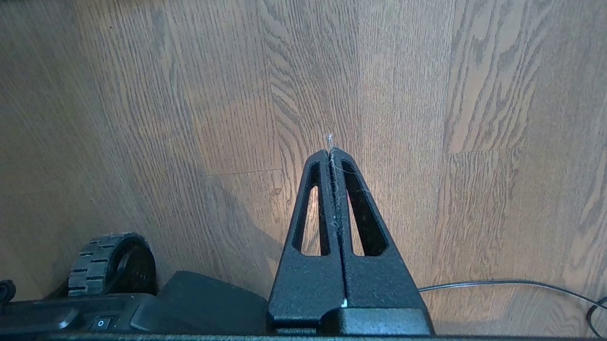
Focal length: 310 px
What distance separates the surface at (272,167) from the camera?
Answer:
480 millimetres
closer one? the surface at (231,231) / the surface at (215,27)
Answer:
the surface at (215,27)
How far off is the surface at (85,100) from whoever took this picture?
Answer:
440 millimetres
